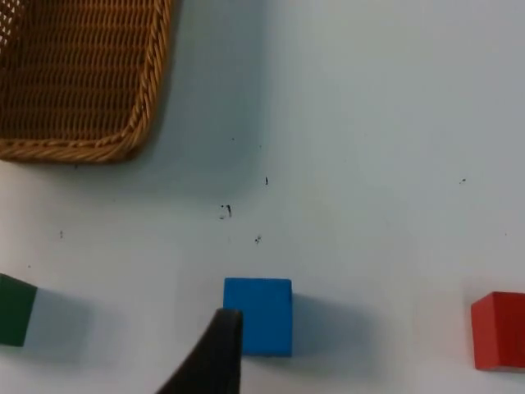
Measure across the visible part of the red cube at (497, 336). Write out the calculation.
True size ≈ 5.1 cm
Edge pixels: (497, 291), (497, 369)
Apparent size = 369 - 291 = 78 px
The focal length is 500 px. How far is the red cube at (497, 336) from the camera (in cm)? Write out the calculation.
Distance = focal length * true size / apparent size = 500 * 5.1 / 78 = 32.7 cm
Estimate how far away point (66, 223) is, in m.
0.446
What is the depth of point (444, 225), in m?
0.414
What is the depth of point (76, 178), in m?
0.462
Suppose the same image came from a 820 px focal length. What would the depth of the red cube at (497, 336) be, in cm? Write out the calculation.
Distance = focal length * true size / apparent size = 820 * 5.1 / 78 = 53.6 cm
